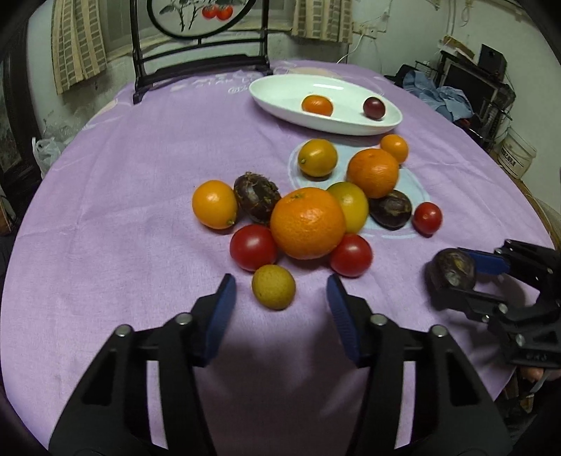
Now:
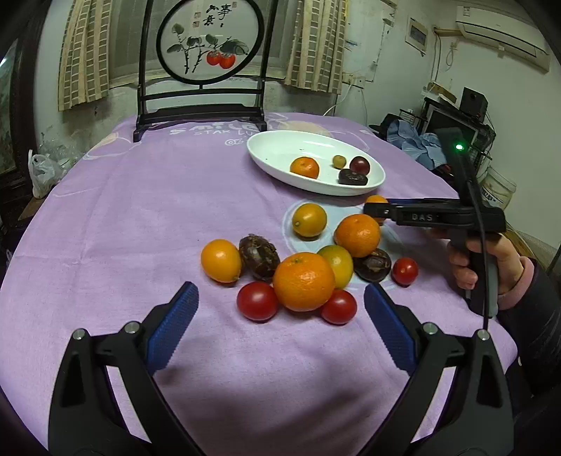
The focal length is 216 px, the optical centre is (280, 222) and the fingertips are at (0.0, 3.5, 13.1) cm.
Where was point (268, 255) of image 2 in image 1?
[267, 194]
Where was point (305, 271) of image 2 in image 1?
[307, 208]
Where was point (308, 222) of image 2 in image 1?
[315, 159]
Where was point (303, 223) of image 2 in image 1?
[309, 160]
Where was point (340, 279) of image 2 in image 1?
[352, 222]
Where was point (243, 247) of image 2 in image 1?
[238, 186]
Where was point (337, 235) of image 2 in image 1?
[349, 172]
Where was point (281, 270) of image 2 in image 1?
[279, 208]
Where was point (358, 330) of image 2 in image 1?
[373, 285]
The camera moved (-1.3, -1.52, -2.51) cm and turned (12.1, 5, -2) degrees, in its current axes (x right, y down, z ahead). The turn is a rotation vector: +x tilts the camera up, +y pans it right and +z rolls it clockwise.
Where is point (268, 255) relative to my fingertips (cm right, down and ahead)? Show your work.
Same point in image 1: (267, 194)
Lens distortion: small
Corrected for the turn = (267, 194) rotated by (-12.1, -5, 2) degrees = (248, 239)
Shift in x = 248 - 268 = -20 px
Pixels from centre = 248 - 280 = -32 px
Depth = (focal length × move right - pixels from centre × move ahead) / shift = (216 × (-1.3) - (-32) × (-2.51)) / (-20) = (-280.8 - 80.32) / (-20) = -361.12 / (-20) = 18.1 cm
Right of the camera = (x - centre x) × depth / focal length = (268 - 280) × 18.1 / 216 = -1.0 cm
Down from the camera = (y - centre y) × depth / focal length = (255 - 222) × 18.1 / 216 = 2.8 cm
From the fingertips = (right, down, depth) - fingertips = (-1.0, 2.8, 18.1) - (0.0, 3.5, 13.1) = (-1.0, -0.7, 5.0) cm
Between the fingers? no
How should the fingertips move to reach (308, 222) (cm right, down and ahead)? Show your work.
Same point in image 1: (315, 159)
Lens distortion: too large to triangulate
Depth ≈ 22.0 cm
Right of the camera = (x - centre x) × depth / focal length = (308 - 280) × 22.0 / 216 = 2.9 cm
Down from the camera = (y - centre y) × depth / focal length = (222 - 222) × 22.0 / 216 = 0.0 cm
From the fingertips = (right, down, depth) - fingertips = (2.9, 0.0, 22.0) - (0.0, 3.5, 13.1) = (2.9, -3.5, 8.9) cm
Between the fingers? no
